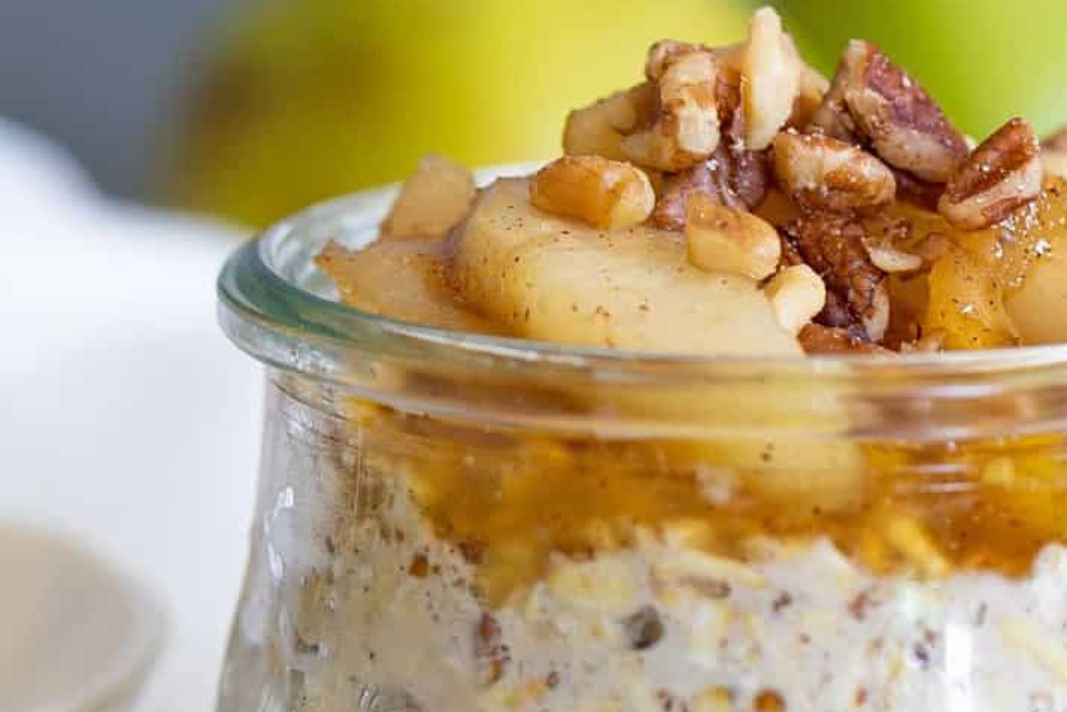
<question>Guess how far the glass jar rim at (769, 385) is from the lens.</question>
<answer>31.1 centimetres</answer>
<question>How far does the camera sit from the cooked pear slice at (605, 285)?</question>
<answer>32.0 centimetres</answer>
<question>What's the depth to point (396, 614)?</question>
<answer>32.2 centimetres</answer>
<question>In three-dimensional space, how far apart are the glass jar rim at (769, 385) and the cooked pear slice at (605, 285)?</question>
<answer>1.5 centimetres</answer>
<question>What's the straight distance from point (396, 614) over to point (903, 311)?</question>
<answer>4.0 centimetres</answer>
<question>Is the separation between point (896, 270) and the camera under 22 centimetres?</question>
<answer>nope</answer>
